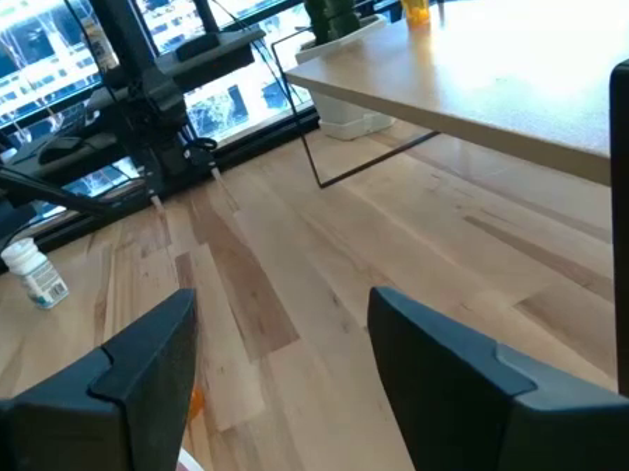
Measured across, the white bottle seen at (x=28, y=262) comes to 4.0 cm.
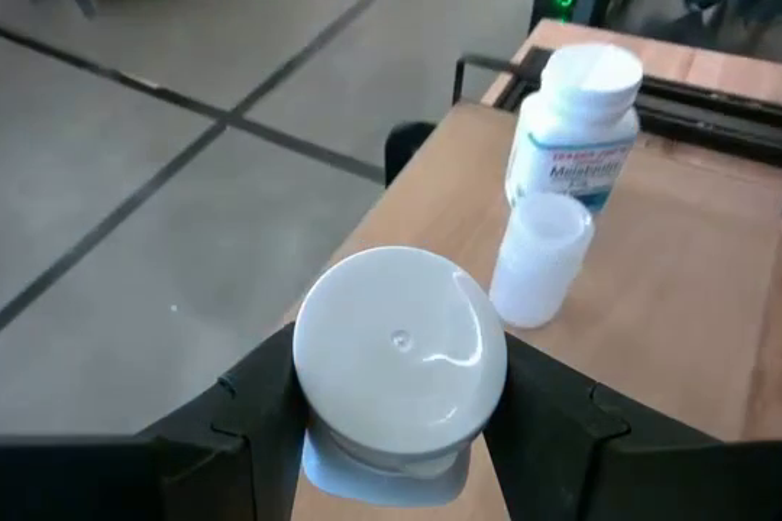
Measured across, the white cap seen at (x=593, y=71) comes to 4.0 cm.
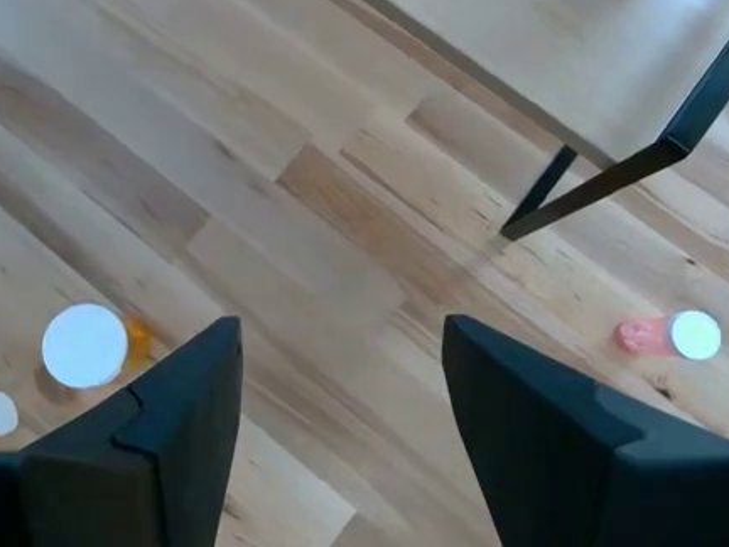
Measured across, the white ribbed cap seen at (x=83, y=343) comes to 4.7 cm.
